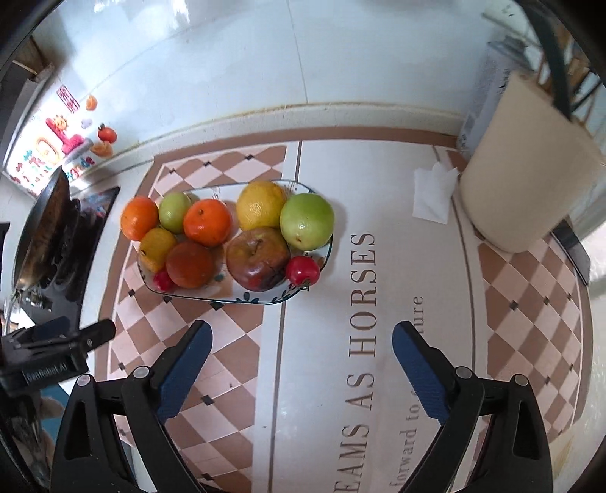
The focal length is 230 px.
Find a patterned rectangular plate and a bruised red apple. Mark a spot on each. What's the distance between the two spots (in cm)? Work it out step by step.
Patterned rectangular plate: at (261, 299), depth ≈ 23.7 cm
Bruised red apple: at (258, 259), depth ≈ 21.4 cm
Offset in the image plane ≈ 4.2 cm
Depth offset = 23.7 - 21.4 = 2.3 cm
Distance = √(offset in the image plane² + depth offset²) = √(4.2² + 2.3²) = 4.8 cm
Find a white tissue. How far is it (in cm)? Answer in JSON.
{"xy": [432, 193], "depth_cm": 26.5}
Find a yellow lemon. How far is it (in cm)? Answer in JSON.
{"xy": [261, 204], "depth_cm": 23.9}
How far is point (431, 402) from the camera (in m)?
0.069
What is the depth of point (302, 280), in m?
0.217
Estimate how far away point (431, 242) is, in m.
0.260
